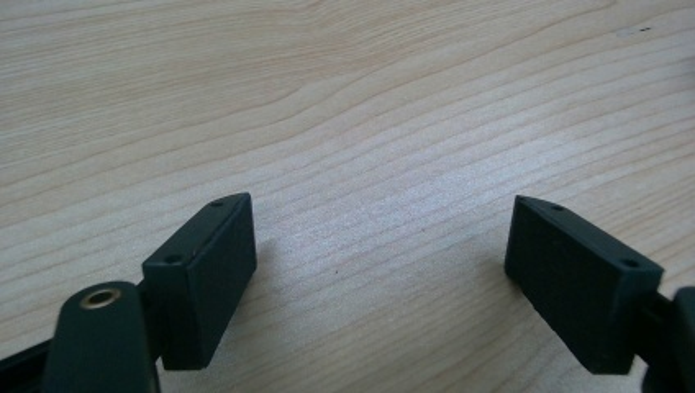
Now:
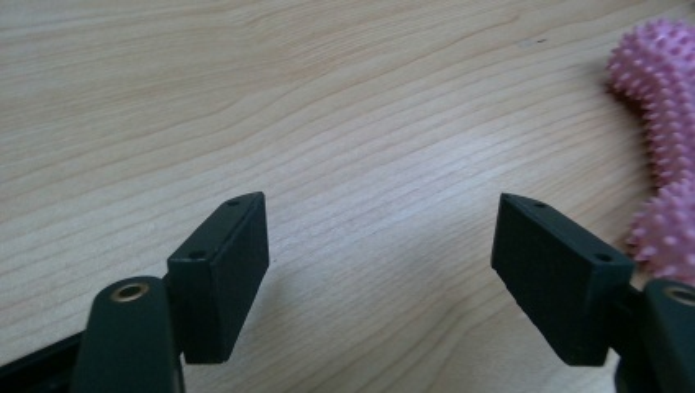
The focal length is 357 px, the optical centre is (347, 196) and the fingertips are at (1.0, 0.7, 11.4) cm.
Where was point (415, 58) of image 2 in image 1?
[495, 47]
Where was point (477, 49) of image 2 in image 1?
[568, 39]
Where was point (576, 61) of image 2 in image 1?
[689, 54]
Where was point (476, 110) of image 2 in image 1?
[567, 109]
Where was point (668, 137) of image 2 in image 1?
out of view
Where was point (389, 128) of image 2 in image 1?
[465, 126]
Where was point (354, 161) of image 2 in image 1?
[428, 161]
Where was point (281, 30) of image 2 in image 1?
[344, 14]
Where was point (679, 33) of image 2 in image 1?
out of view
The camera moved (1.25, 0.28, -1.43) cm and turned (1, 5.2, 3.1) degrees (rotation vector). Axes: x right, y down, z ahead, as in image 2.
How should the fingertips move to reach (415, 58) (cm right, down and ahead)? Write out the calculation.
In image 1: (495, 47)
Lens distortion: small
Corrected for the turn = (495, 47) rotated by (-1, -5.2, -3.1) degrees = (450, 52)
Shift in x = 450 - 415 = 35 px
Pixels from centre = 450 - 347 = 103 px
Depth = (focal length × move right - pixels from centre × move ahead) / shift = (357 × 1.25 - 103 × (-1.43)) / 35 = (446.25 - (-147.29)) / 35 = 593.54 / 35 = 17.0 cm
Right of the camera = (x - centre x) × depth / focal length = (415 - 347) × 17.0 / 357 = 3.2 cm
Down from the camera = (y - centre y) × depth / focal length = (58 - 196) × 17.0 / 357 = -6.6 cm
Offset = (right, down, depth) - fingertips = (3.2, -6.6, 17.0) - (1.0, 0.7, 11.4) = (2.2, -7.3, 5.6) cm
Between the fingers? no
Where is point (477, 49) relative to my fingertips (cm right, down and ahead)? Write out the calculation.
In image 1: (568, 39)
Lens distortion: small
Corrected for the turn = (568, 39) rotated by (-1, -5.2, -3.1) degrees = (516, 44)
Shift in x = 516 - 477 = 39 px
Pixels from centre = 516 - 347 = 169 px
Depth = (focal length × move right - pixels from centre × move ahead) / shift = (357 × 1.25 - 169 × (-1.43)) / 39 = (446.25 - (-241.67)) / 39 = 687.92 / 39 = 17.6 cm
Right of the camera = (x - centre x) × depth / focal length = (477 - 347) × 17.6 / 357 = 6.4 cm
Down from the camera = (y - centre y) × depth / focal length = (49 - 196) × 17.6 / 357 = -7.2 cm
Offset = (right, down, depth) - fingertips = (6.4, -7.2, 17.6) - (1.0, 0.7, 11.4) = (5.4, -7.9, 6.2) cm
Between the fingers? no
